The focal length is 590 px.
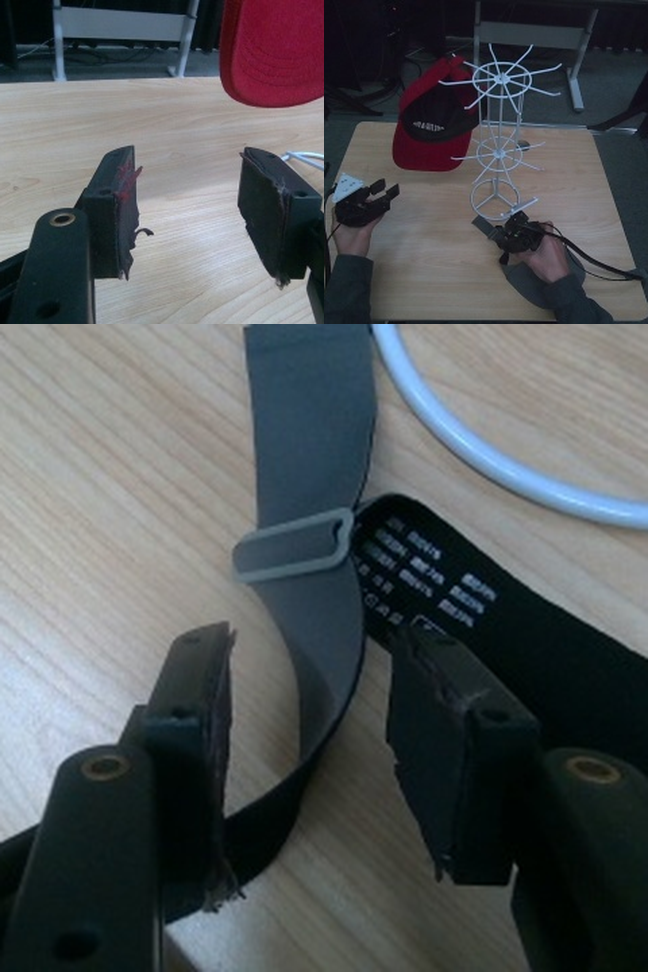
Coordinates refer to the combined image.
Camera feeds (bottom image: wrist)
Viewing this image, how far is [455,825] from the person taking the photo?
3.06 inches

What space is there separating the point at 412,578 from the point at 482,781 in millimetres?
66

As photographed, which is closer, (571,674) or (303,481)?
(571,674)

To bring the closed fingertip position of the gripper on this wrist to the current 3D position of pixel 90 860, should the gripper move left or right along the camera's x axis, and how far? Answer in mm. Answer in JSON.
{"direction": "left", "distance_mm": 17}

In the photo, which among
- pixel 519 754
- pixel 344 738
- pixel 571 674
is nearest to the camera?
pixel 519 754

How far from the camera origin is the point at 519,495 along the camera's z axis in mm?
137

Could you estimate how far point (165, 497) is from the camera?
0.458 feet

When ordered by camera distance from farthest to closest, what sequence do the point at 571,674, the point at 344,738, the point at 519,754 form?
the point at 344,738 → the point at 571,674 → the point at 519,754

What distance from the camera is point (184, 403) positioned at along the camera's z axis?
0.473ft

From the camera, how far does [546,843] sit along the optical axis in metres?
0.07

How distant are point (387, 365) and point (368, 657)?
7.1 centimetres

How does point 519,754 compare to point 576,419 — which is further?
point 576,419

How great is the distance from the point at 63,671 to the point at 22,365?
8.4cm

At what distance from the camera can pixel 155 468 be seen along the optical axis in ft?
0.46

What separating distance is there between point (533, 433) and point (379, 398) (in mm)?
37

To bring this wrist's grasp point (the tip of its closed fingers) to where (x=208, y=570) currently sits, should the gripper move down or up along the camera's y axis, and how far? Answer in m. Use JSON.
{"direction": "up", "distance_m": 0.024}

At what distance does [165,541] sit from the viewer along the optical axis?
0.14 metres

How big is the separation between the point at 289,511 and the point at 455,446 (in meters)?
0.04

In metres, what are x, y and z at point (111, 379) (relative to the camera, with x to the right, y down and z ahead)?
(-0.055, -0.070, 0.146)

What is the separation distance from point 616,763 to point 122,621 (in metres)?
0.10

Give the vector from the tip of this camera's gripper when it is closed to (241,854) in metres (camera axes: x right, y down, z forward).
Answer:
(-0.012, 0.036, 0.006)

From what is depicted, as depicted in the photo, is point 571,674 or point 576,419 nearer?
point 571,674

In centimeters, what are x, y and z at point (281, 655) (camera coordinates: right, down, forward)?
(-1.0, 0.2, 13.3)

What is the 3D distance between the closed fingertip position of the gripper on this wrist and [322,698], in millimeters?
10

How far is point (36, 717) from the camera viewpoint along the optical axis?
12.9 cm

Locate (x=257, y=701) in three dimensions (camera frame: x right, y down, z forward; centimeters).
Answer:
(-1.5, 1.2, 13.1)

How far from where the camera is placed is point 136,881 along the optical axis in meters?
0.05
